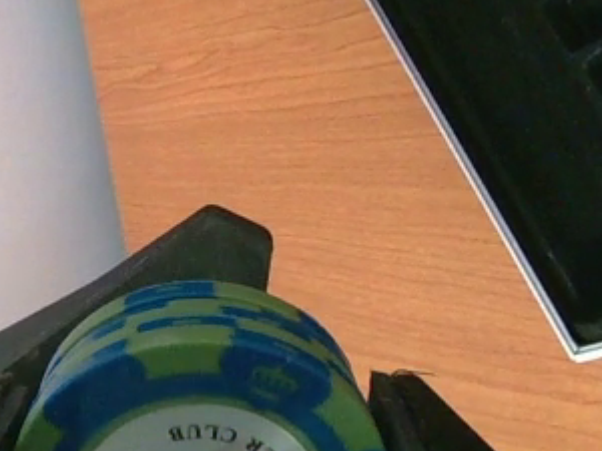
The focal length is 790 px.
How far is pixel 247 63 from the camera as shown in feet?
1.411

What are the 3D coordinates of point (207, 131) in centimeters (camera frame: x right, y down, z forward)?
(-5.7, -5.8, 47.7)

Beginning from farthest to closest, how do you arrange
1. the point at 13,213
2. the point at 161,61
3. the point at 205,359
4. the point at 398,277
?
the point at 13,213 → the point at 161,61 → the point at 398,277 → the point at 205,359

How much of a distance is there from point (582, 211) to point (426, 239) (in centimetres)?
9.2

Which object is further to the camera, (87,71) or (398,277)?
(87,71)

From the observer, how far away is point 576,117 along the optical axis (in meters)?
0.282

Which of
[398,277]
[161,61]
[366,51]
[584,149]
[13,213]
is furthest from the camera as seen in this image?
[13,213]

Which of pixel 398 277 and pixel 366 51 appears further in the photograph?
pixel 398 277

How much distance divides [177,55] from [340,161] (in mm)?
144

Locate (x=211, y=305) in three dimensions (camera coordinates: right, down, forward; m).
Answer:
(-0.009, 0.008, 0.082)

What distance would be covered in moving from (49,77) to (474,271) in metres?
0.394

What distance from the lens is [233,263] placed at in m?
0.152

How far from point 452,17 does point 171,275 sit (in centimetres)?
19.6

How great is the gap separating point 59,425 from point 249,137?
37.9cm

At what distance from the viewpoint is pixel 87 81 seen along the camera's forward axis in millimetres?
625

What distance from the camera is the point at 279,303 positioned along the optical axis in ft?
0.289

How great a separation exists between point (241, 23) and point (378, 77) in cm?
9.9

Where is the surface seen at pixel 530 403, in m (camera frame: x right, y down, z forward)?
(0.095, 0.074, 0.358)

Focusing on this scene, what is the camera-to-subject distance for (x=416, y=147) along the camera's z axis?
36.1cm

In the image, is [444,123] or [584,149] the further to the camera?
[444,123]

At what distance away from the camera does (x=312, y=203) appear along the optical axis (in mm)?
424

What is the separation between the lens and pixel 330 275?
1.413 ft

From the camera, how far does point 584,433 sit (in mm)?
343
